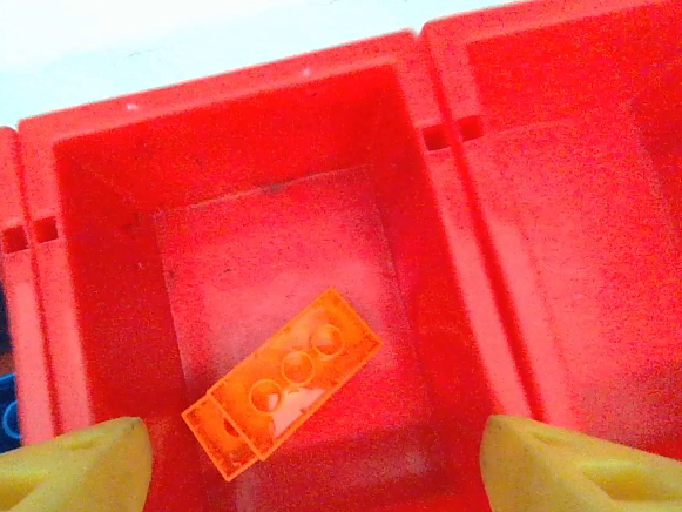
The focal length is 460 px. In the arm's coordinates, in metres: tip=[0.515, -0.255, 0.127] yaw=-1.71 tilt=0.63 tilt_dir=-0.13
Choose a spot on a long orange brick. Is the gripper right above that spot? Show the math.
Long orange brick: pixel (284, 382)
Spot straight below the gripper: (315, 402)
Offset right in the picture: about -0.011 m
Offset up in the picture: about 0.008 m
Picture right, in the arm's axes = (cos(yaw), sin(yaw)) = (cos(-1.71), sin(-1.71)) = (-0.139, -0.990)
Picture up, in the arm's axes = (-sin(yaw), cos(yaw)) = (0.990, -0.139)
Move = offset right * picture right + offset up * picture up = -0.011 * (-0.139, -0.990) + 0.008 * (0.990, -0.139) = (0.009, 0.010) m
Target = tip + move = (0.515, -0.255) + (0.009, 0.010) = (0.524, -0.245) m
Distance to move = sqrt(0.009^2 + 0.010^2) = 0.013 m
Lined up (within 0.02 m)? 0.013 < 0.02, so yes
